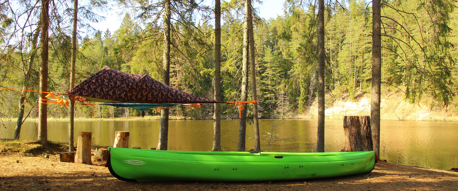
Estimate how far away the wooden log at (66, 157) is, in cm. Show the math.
Opposite edges: (59, 157), (74, 157)
Actual size ≈ 30.0 cm
Size in pixels = 74 − 59 = 15 px
Focal length ≈ 270 px
Distance from the camera = focal length × actual size ÷ size in pixels = 270 × 30.0 ÷ 15 = 540.0 cm
